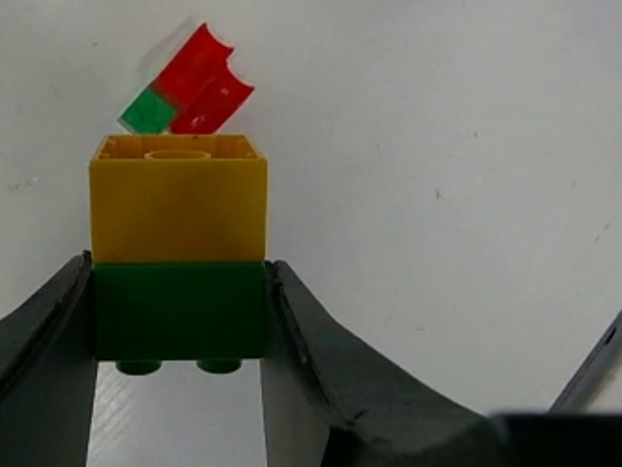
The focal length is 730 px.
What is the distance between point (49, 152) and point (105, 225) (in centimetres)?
15.4

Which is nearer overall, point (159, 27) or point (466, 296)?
point (159, 27)

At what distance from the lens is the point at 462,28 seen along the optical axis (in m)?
0.337

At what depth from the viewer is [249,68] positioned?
0.296 meters

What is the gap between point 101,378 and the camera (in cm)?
27.5

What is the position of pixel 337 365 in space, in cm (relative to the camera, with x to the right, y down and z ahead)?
(0.3, 1.6, 9.3)

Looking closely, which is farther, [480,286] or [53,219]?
[480,286]

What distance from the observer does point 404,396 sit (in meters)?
0.084

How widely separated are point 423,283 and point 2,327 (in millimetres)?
249

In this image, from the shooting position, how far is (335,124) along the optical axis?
12.30 inches

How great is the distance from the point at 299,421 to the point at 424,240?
250 millimetres

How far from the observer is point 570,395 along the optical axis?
36.3 centimetres

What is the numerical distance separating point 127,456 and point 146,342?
165 mm

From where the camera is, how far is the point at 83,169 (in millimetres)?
270

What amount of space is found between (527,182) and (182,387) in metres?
0.184

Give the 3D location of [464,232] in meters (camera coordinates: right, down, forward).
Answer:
(0.067, -0.001, 0.339)

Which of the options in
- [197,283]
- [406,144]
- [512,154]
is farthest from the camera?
[512,154]

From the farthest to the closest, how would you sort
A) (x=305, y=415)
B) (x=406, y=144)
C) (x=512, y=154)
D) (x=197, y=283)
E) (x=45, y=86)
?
1. (x=512, y=154)
2. (x=406, y=144)
3. (x=45, y=86)
4. (x=197, y=283)
5. (x=305, y=415)

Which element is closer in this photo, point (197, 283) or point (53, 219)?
point (197, 283)

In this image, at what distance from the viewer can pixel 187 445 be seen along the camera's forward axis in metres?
0.290

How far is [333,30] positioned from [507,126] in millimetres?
95

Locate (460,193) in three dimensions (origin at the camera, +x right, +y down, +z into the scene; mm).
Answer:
(66, -18, 338)

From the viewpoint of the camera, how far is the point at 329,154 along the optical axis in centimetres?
31.1
